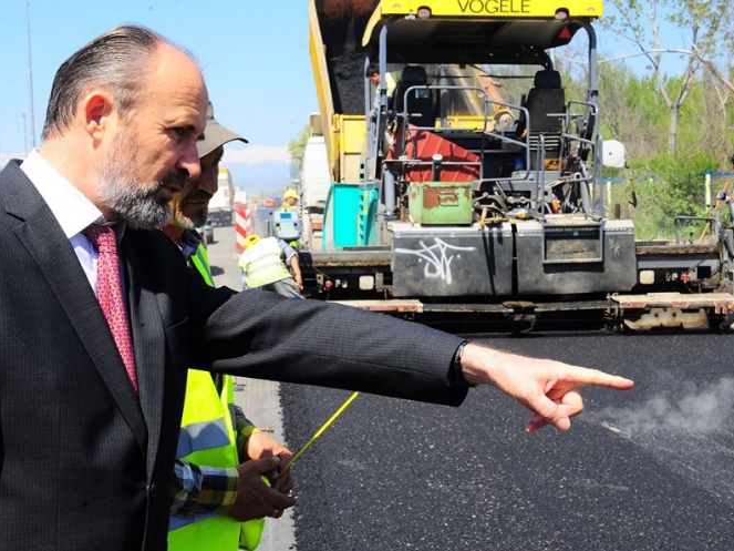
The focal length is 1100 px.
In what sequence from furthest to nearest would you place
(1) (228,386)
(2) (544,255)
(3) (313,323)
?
(2) (544,255) → (1) (228,386) → (3) (313,323)

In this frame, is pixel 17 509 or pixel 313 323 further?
pixel 313 323

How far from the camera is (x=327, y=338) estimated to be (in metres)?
2.19

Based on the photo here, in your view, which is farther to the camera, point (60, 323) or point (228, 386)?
point (228, 386)

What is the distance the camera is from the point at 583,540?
4.73 meters

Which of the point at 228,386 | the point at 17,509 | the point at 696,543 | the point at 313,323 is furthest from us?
the point at 696,543

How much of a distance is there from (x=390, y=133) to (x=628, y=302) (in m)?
2.83

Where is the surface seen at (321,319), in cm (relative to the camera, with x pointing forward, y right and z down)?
(221, -9, 9)

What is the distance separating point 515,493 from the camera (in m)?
5.40

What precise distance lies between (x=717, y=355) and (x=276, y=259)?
449 centimetres

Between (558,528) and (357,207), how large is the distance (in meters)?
7.59

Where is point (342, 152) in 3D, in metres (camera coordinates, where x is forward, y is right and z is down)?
(12.88, -0.29, -1.44)

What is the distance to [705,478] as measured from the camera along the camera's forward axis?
561cm

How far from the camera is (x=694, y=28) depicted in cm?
2748

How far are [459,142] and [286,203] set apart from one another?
6257 mm

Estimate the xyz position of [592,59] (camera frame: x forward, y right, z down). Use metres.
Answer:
(11.06, 2.28, -2.18)

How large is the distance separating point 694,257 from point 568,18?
2.61m

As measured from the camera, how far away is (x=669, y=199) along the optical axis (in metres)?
23.6

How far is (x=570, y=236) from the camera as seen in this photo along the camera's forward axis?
9.83m

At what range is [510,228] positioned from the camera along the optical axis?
977 centimetres

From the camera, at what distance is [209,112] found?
3.50 metres

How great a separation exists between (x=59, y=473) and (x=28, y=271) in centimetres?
33

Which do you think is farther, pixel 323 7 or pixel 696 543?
pixel 323 7
